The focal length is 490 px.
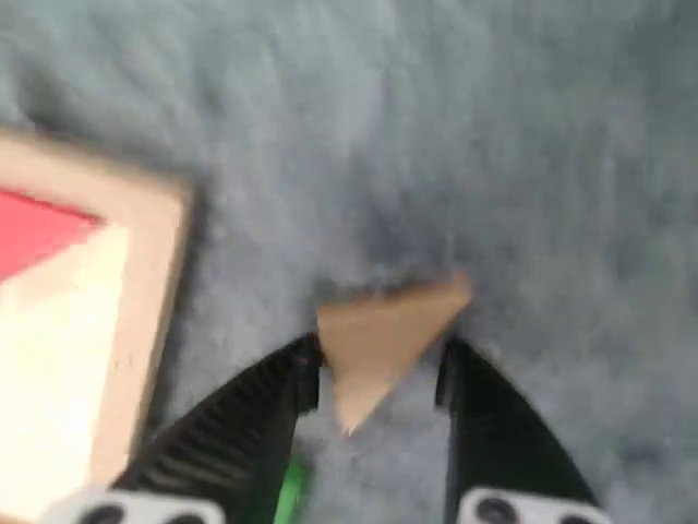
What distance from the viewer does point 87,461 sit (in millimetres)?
135

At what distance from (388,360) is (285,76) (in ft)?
0.209

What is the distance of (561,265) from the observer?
0.360 ft

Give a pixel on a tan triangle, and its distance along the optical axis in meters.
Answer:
(382, 329), 0.108 meters

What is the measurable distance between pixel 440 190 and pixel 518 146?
0.017 meters

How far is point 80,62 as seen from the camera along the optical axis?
0.097 metres

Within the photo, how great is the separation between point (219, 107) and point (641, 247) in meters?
0.093

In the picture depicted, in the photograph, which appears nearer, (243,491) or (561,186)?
(243,491)

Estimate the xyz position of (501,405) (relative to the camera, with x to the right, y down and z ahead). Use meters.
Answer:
(0.031, 0.029, 0.097)

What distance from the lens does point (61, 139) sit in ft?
0.337

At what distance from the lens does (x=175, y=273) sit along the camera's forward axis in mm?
108

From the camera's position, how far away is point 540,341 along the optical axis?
0.385ft

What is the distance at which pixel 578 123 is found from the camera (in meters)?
0.098

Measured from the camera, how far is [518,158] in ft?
0.331

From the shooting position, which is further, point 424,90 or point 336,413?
point 336,413

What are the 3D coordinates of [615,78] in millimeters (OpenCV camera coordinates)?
(51, -34, 94)

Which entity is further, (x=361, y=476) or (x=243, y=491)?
(x=361, y=476)

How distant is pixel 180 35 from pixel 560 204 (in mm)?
83
